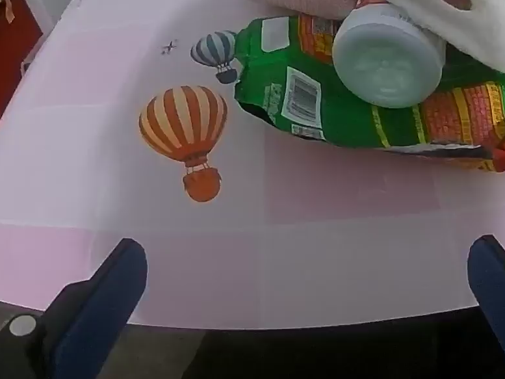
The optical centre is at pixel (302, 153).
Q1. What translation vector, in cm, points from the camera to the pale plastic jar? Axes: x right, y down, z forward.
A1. (4.5, -4.1, 22.2)

